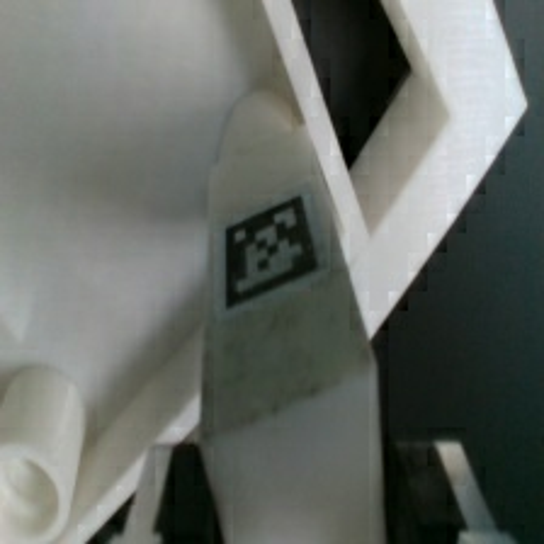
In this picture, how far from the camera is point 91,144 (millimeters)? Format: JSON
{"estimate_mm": 137}
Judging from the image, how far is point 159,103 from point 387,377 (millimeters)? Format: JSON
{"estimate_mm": 127}
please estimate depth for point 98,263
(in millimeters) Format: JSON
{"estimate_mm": 151}
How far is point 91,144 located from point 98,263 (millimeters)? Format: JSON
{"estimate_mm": 27}
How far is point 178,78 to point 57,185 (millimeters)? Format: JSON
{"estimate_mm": 50}
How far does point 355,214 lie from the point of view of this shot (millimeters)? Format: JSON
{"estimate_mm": 129}
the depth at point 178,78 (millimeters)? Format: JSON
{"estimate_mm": 134}
